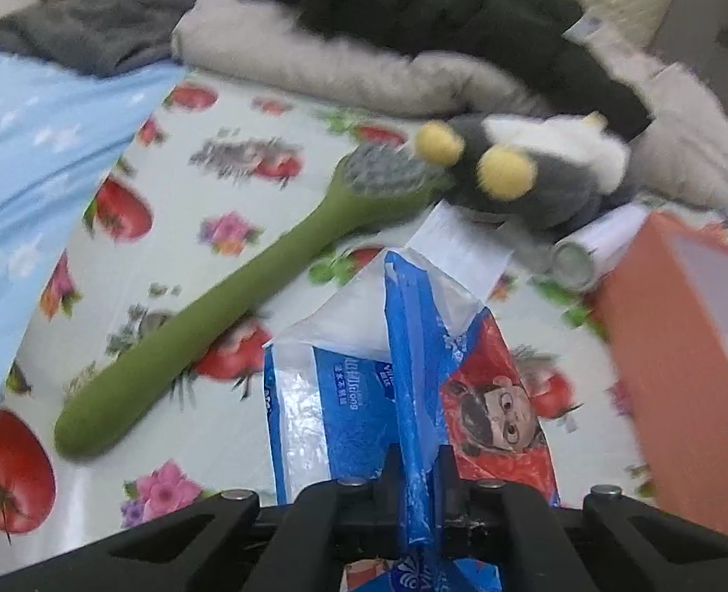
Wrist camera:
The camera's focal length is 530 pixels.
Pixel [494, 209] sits 54.8 cm from the camera.
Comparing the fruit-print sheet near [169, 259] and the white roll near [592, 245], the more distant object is the white roll.
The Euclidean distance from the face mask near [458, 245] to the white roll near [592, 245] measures 14.1 cm.
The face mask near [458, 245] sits 52.9 cm from the camera.
